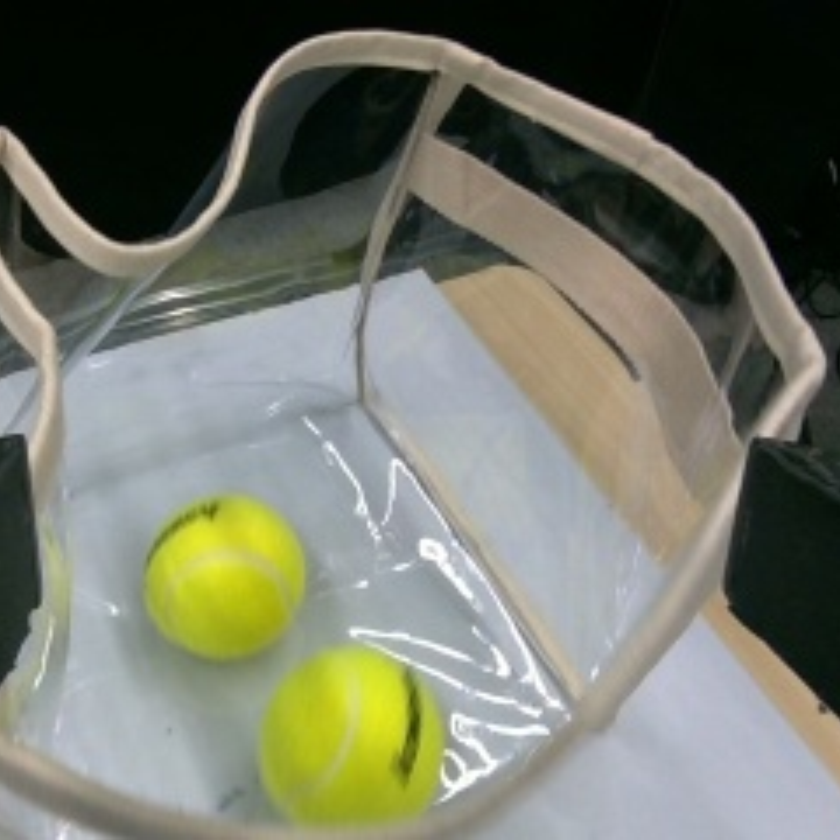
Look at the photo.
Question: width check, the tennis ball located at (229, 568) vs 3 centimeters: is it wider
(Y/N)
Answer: Y

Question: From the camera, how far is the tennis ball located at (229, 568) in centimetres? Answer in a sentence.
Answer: The tennis ball located at (229, 568) appears at a camera distance of 30.5 centimeters.

